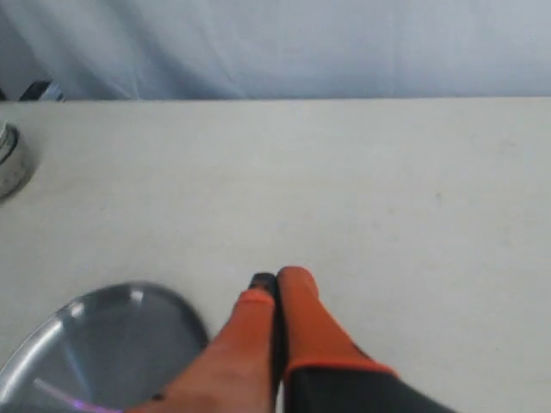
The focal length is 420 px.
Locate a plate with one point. (103,340)
